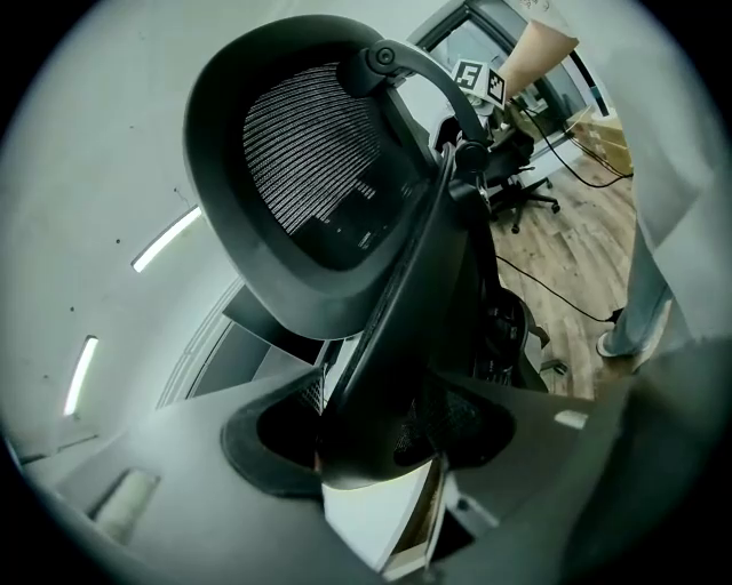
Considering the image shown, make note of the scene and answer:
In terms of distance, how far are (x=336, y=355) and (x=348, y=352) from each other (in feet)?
0.256

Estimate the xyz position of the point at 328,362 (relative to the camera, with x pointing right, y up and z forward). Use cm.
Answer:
(-16.0, -30.4, 68.1)

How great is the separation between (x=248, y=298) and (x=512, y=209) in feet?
6.977

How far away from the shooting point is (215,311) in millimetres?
2225

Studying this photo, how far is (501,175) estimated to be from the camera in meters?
0.818

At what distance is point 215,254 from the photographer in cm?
234.7

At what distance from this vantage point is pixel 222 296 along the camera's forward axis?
2340mm

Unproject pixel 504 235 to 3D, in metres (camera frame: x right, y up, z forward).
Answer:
(1.270, 0.502, 1.305)

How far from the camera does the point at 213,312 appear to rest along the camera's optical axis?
2.200 m

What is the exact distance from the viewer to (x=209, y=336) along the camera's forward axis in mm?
2256

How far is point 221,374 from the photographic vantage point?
2.002ft

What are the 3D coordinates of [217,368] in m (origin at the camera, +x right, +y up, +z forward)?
(-0.688, -0.362, 0.608)

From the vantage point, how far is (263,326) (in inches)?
16.55

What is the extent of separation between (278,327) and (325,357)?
12.28 inches

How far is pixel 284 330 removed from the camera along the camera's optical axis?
44.2 cm
